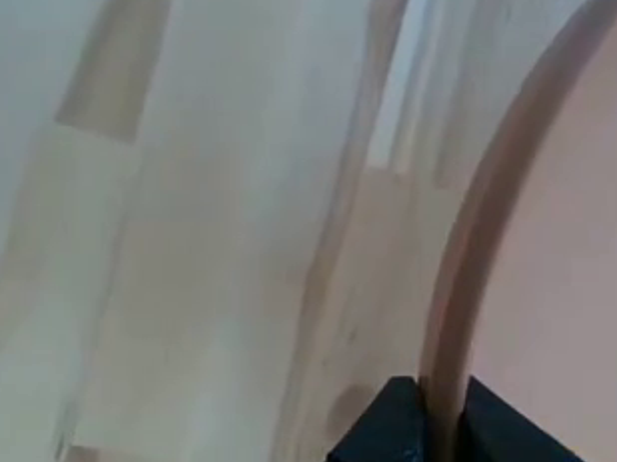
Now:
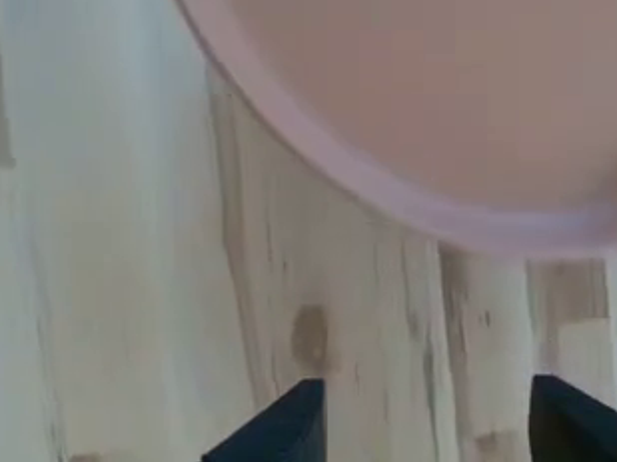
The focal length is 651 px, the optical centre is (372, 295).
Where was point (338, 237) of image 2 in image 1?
[415, 328]
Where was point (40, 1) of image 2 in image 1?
[222, 2]
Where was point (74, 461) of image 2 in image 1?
[75, 450]
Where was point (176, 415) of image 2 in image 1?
[191, 443]
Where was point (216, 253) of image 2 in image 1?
[291, 300]
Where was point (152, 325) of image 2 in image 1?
[203, 346]
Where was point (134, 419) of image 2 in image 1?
[149, 431]
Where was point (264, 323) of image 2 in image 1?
[311, 385]
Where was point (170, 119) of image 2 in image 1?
[299, 155]
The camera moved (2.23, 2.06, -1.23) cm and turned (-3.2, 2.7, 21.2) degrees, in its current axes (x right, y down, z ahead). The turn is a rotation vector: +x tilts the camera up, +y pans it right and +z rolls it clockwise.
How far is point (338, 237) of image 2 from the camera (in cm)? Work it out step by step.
In image 1: (415, 328)
Lens distortion: small
Without the rotation = (415, 328) rotated by (3.2, -2.7, -21.2) degrees = (387, 280)
Shift in x = 387 − 338 = 49 px
Pixels from centre = 387 − 372 = 15 px
Depth = (focal length × move right − pixels from centre × move ahead) ÷ shift = (651 × 2.23 − 15 × (-1.23)) ÷ 49 = (1451.73 − (-18.45)) ÷ 49 = 1470.18 ÷ 49 = 30.0 cm
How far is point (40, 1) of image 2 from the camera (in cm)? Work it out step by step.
In image 1: (222, 2)
Lens distortion: small
Without the rotation = (222, 2) rotated by (3.2, -2.7, -21.2) degrees = (79, 37)
Shift in x = 79 − 40 = 39 px
Pixels from centre = 79 − 372 = -293 px
Depth = (focal length × move right − pixels from centre × move ahead) ÷ shift = (651 × 2.23 − (-293) × (-1.23)) ÷ 39 = (1451.73 − 360.39) ÷ 39 = 1091.34 ÷ 39 = 28.0 cm
